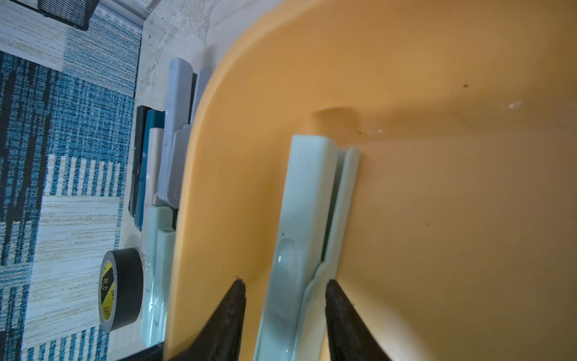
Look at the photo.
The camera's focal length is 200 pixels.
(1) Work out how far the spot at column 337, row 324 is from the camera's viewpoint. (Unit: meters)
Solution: 0.076
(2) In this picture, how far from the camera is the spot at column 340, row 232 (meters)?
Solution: 0.116
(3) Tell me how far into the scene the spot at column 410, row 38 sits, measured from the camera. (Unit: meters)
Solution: 0.070
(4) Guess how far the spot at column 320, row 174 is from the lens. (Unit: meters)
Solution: 0.096
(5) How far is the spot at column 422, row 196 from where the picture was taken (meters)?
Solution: 0.097
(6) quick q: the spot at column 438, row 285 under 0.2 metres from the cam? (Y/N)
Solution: Y
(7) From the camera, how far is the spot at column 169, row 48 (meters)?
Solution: 0.320
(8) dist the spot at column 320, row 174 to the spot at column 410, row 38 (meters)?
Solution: 0.057
